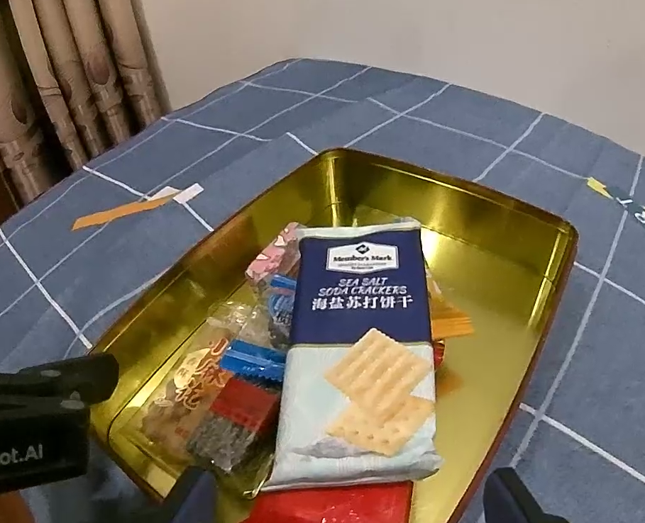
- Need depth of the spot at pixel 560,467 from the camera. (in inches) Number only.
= 6.5
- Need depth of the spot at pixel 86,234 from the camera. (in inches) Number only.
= 14.0
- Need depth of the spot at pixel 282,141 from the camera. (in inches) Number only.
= 15.6
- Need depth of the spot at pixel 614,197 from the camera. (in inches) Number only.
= 12.8
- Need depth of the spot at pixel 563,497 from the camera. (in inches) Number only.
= 6.1
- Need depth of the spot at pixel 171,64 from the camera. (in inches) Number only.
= 35.9
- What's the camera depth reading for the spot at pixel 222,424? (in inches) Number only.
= 6.5
